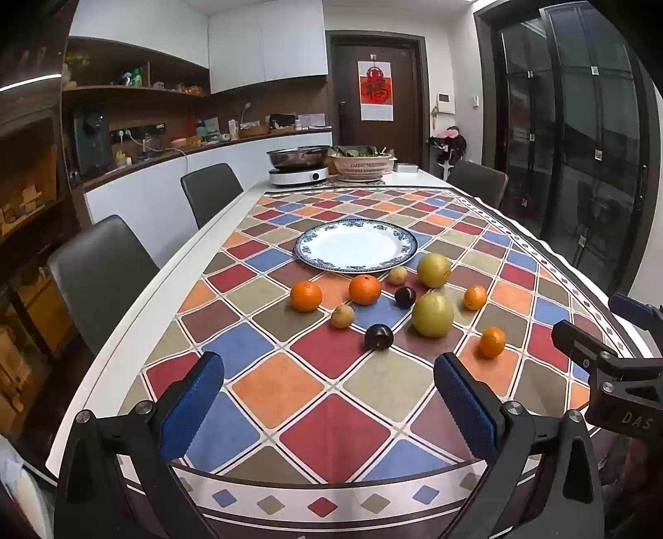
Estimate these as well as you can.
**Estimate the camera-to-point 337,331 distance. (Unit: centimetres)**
28.3 centimetres

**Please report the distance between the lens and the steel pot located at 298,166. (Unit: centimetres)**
91.4 centimetres

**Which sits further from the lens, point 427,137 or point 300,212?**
point 427,137

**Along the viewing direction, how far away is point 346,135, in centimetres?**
222.3 centimetres

